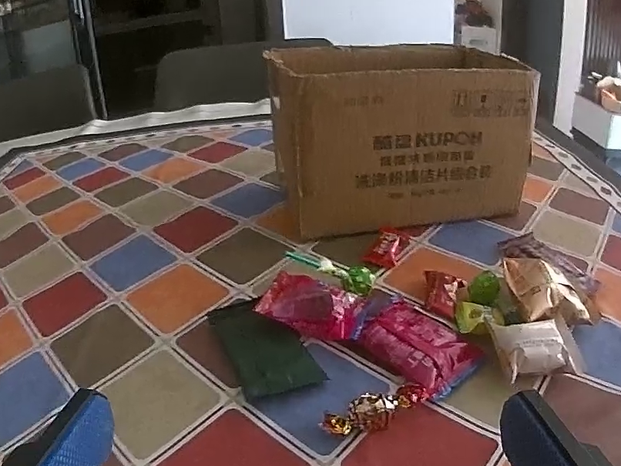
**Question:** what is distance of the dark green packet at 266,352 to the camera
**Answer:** 303 millimeters

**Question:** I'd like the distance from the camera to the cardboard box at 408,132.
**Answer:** 378 millimeters

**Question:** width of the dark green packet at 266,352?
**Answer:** 48 millimeters

